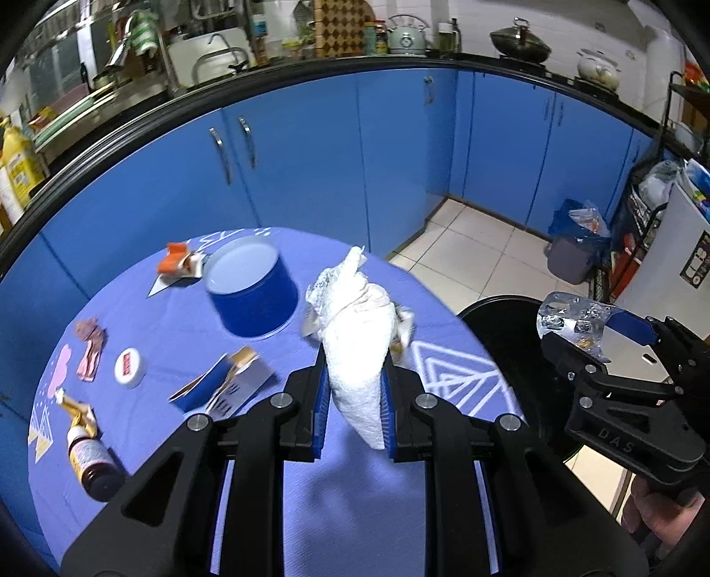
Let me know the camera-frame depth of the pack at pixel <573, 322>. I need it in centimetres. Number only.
15.6
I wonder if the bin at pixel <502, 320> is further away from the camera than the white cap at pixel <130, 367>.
yes
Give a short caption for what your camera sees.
Gripper holding crumpled white tissue in a kitchen
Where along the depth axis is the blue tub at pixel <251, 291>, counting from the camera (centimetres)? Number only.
19.2
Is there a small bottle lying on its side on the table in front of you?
Yes, there is.
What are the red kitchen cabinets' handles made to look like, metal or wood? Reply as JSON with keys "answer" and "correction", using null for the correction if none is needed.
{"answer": "metal", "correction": "The cabinets are blue, not red."}
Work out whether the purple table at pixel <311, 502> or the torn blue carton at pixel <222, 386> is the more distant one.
torn blue carton
